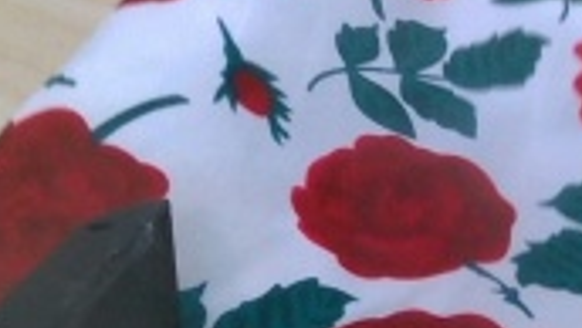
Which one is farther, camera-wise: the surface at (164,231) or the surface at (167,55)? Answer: the surface at (167,55)
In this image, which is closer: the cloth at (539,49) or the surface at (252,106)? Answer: Pretty sure it's the surface at (252,106).
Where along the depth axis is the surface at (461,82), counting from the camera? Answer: 14.0cm from the camera.
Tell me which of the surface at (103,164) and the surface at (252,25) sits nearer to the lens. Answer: It's the surface at (103,164).
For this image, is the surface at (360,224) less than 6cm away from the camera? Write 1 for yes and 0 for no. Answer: 0
